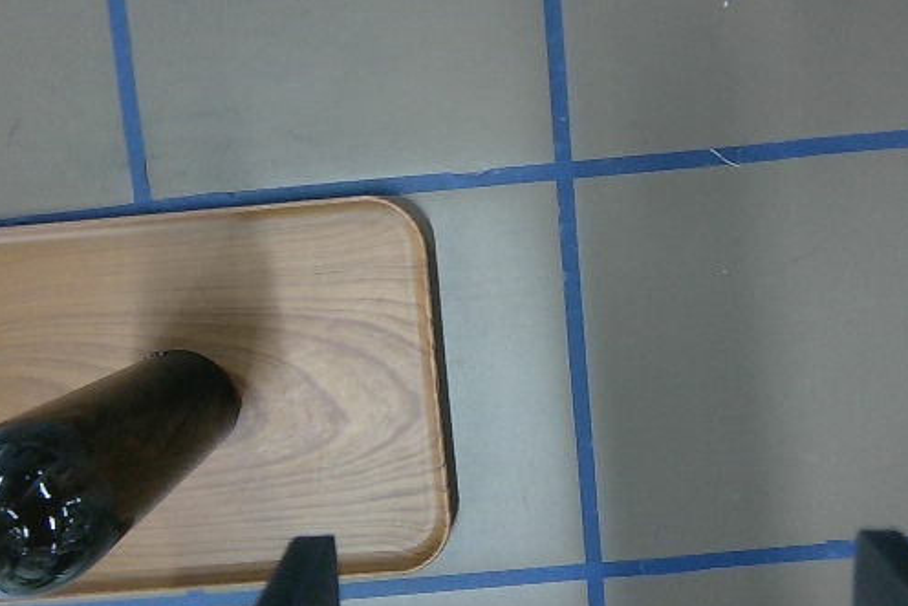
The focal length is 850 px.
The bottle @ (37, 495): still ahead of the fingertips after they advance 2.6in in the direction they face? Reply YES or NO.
YES.
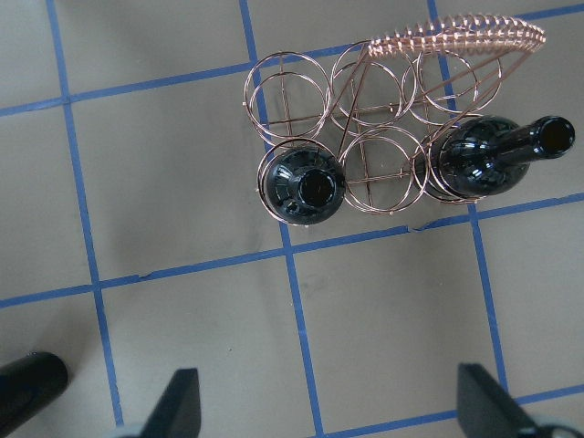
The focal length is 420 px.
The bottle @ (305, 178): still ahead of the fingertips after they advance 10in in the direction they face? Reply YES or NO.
NO.
